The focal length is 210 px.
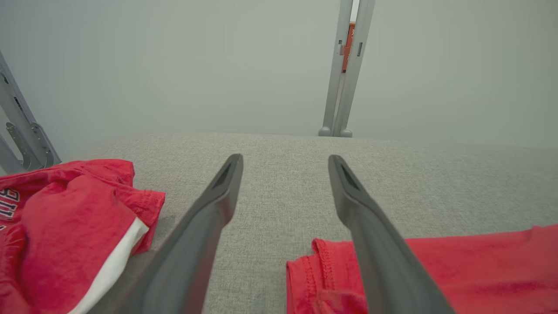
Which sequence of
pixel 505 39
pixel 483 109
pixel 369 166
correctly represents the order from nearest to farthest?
pixel 369 166 → pixel 505 39 → pixel 483 109

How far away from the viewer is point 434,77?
0.604 m

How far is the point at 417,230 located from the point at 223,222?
210mm

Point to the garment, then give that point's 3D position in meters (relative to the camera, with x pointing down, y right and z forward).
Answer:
(480, 270), at (0.099, 0.166, 0.167)

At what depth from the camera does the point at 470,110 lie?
0.653 metres

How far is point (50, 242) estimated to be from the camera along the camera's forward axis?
0.127 meters

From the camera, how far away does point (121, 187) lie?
0.175 metres

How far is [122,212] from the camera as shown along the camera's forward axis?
5.95 inches

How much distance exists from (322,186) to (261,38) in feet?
1.576

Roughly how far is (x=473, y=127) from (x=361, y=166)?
660 millimetres

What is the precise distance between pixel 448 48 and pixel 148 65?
0.839 metres

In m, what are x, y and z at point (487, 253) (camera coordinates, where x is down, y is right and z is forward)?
(0.089, 0.181, 0.176)

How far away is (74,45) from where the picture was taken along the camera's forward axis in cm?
57.9

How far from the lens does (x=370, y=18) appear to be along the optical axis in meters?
0.539

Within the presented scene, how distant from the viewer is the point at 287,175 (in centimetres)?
27.7

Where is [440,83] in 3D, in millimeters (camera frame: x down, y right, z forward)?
(-193, 476, 613)

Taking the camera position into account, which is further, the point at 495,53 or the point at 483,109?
the point at 483,109

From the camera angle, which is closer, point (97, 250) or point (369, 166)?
point (97, 250)
